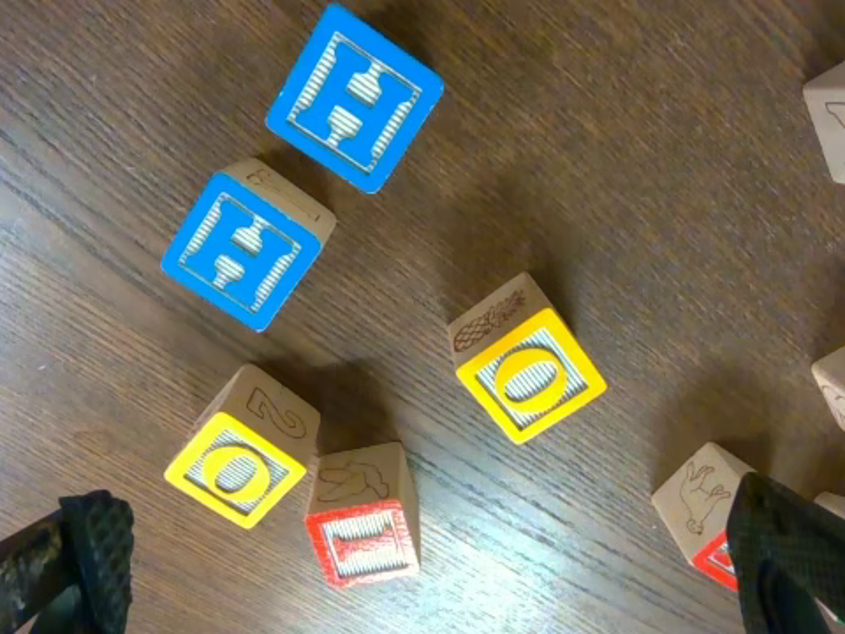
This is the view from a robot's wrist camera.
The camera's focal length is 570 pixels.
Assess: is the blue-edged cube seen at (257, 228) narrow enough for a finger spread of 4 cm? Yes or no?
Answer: yes
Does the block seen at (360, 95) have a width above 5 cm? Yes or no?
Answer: no
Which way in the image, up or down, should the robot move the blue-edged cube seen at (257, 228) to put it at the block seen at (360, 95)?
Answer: up
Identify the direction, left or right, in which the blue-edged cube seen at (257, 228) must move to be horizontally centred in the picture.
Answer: right
